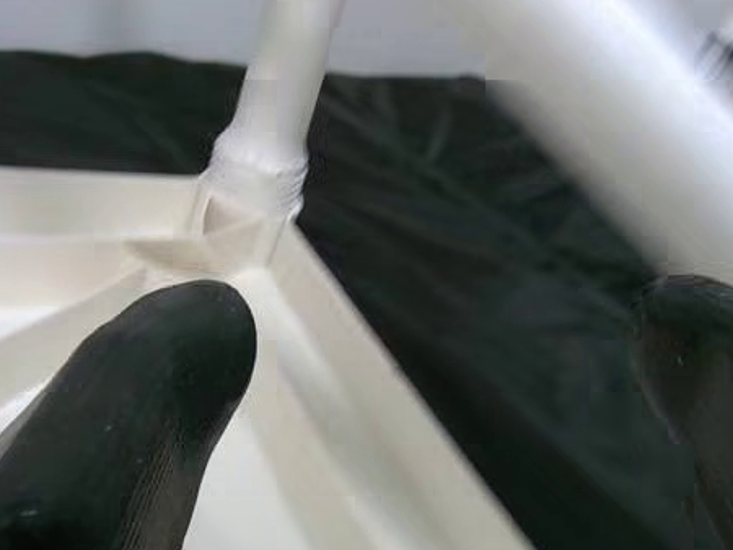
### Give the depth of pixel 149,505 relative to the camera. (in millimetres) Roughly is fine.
66 millimeters

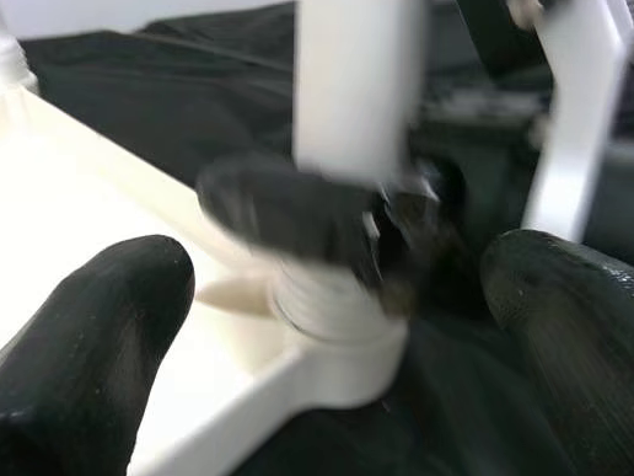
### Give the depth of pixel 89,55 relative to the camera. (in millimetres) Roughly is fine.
500 millimeters

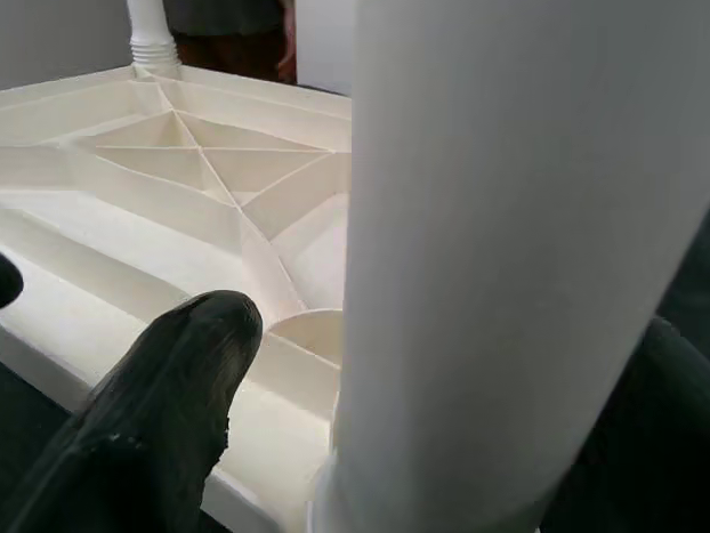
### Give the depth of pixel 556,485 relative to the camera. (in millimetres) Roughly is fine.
66 millimeters

